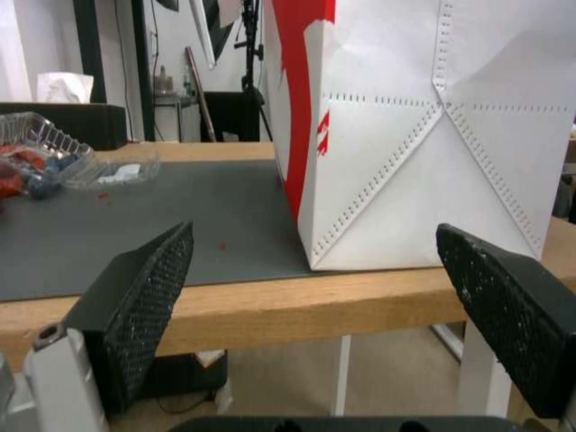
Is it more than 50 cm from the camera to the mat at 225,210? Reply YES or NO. NO
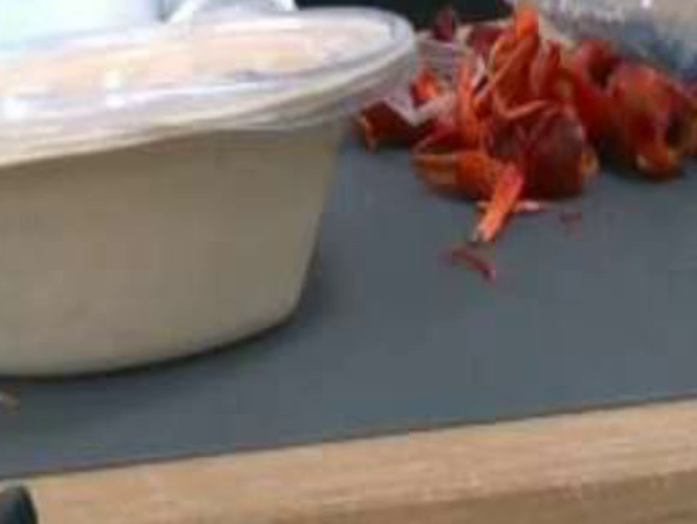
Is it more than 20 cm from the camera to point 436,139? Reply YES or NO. YES
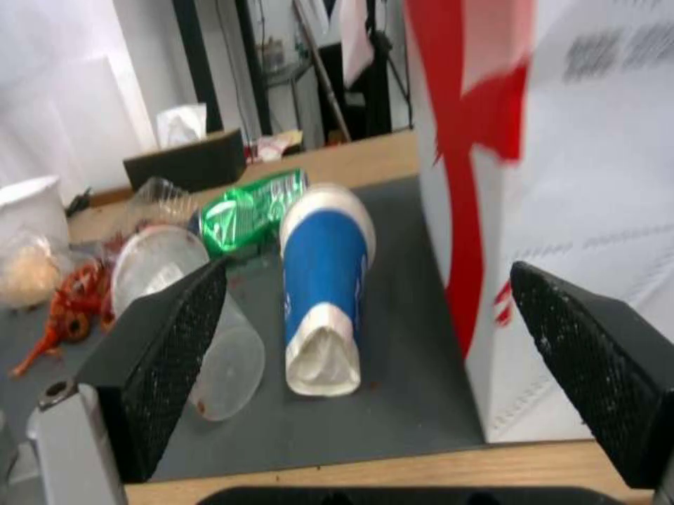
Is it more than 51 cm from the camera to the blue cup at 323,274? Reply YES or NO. NO
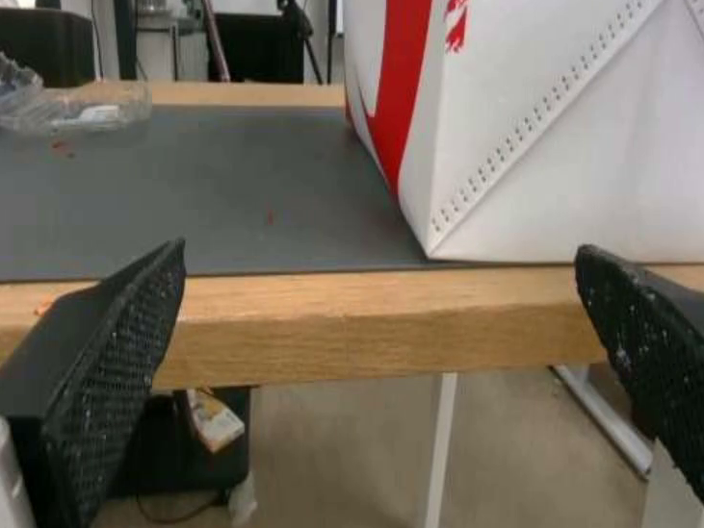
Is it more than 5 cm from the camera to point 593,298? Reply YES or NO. YES
